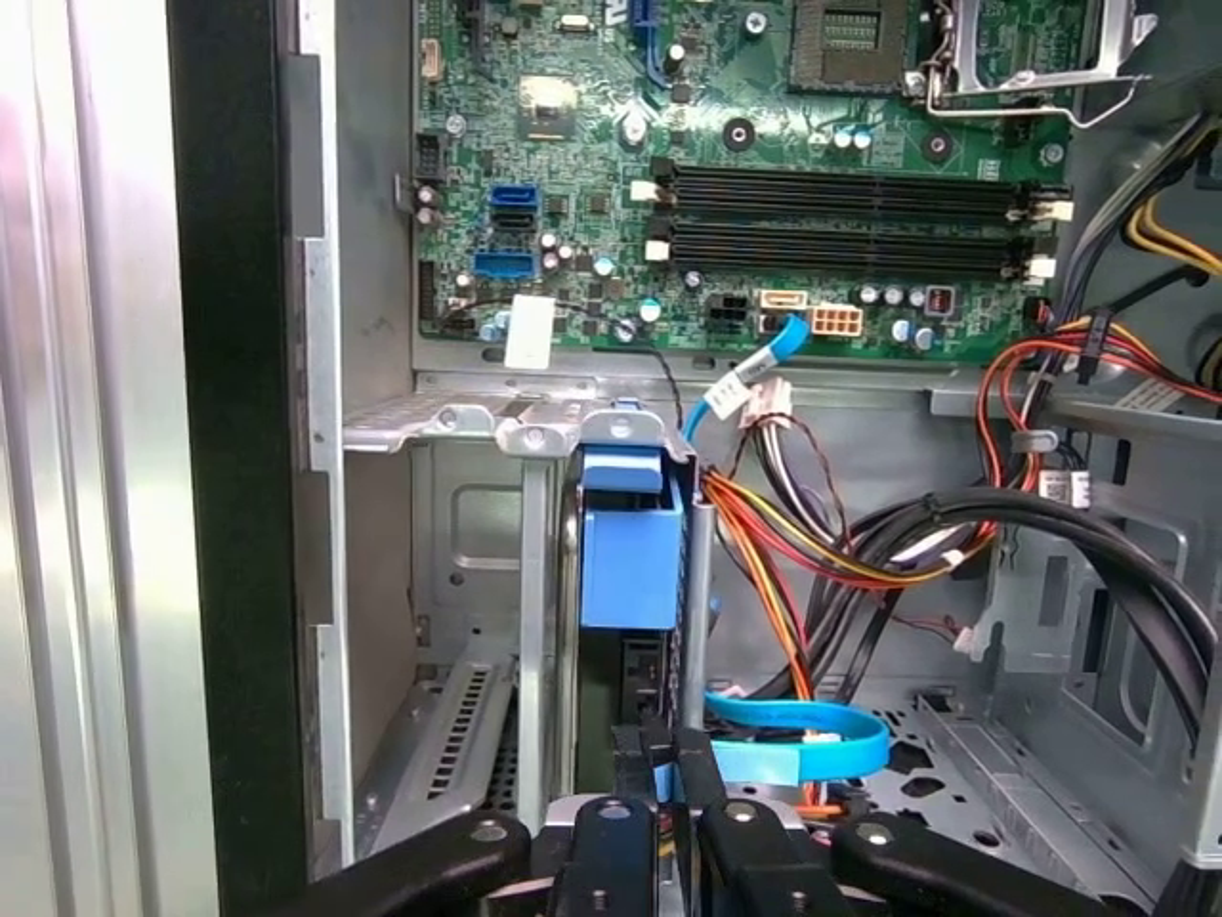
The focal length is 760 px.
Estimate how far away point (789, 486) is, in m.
0.285
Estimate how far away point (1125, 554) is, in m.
0.216
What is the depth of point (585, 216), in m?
0.283
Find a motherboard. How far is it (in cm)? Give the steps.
Pixel: (690, 170)
Opposite edges: (413, 181), (1060, 181)
Size in pixels = 1060 - 413 = 647 px
Physical size ≈ 24.2 cm
Depth = focal length × physical size / size in pixels = 760 × 24.2 / 647 = 28.4 cm
